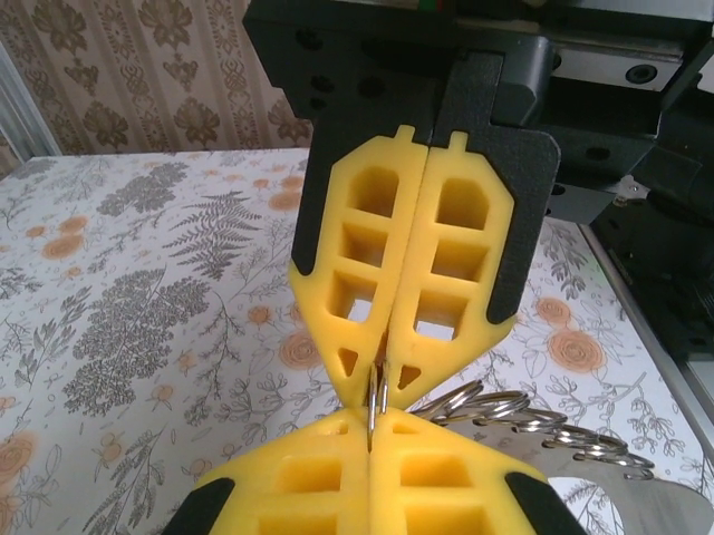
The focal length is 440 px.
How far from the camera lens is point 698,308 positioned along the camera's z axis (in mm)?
331

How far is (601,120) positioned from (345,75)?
0.214 feet

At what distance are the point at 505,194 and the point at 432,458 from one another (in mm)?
53

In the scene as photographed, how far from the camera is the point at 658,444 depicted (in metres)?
0.265

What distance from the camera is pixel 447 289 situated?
0.306ft

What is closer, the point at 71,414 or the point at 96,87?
the point at 71,414

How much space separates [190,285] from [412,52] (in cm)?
35.1

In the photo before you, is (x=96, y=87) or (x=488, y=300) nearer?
(x=488, y=300)

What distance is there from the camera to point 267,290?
38.6cm

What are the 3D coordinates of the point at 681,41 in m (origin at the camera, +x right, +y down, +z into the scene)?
(0.067, -0.047, 0.090)

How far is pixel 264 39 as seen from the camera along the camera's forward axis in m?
0.103

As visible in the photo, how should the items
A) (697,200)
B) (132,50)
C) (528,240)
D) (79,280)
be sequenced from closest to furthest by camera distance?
1. (528,240)
2. (697,200)
3. (79,280)
4. (132,50)

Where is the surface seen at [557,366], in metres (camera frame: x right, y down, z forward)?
(0.141, 0.071, 0.311)

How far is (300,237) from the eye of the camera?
0.100 meters

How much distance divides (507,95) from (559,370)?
0.269 meters

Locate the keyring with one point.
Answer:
[376,405]

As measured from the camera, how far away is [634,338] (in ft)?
1.069

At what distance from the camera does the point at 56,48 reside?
0.579m
